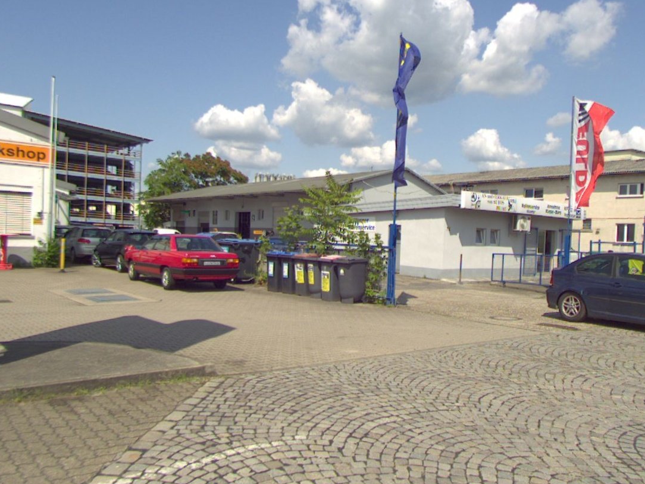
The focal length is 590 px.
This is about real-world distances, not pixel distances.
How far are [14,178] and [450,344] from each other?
17.2 metres

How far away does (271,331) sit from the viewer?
905 cm

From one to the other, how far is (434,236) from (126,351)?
17602 mm

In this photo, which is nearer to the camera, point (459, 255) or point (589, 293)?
point (589, 293)

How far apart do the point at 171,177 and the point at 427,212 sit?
5946 centimetres

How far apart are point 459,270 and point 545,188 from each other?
101ft

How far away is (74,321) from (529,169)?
51196 millimetres

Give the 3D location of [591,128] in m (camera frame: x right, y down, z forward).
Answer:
(8.22, -3.33, 17.84)

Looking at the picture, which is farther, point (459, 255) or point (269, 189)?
point (269, 189)

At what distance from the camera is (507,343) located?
8567 mm

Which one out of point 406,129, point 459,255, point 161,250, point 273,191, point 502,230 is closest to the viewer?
point 406,129

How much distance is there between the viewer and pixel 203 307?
1221 centimetres

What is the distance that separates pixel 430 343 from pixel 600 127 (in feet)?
39.8

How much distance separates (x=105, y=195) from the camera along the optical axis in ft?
255

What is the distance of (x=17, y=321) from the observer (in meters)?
9.70

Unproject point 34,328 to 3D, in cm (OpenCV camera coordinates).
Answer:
(-424, 124, 884)

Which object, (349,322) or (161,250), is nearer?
(349,322)

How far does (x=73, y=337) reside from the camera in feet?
26.9

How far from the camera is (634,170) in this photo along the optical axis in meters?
43.9

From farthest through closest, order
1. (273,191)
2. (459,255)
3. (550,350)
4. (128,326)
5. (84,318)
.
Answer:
(273,191)
(459,255)
(84,318)
(128,326)
(550,350)

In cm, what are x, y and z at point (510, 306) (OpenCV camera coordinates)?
(462, 151, 1432)

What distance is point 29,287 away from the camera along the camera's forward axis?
15238 mm

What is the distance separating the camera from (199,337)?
27.4 ft
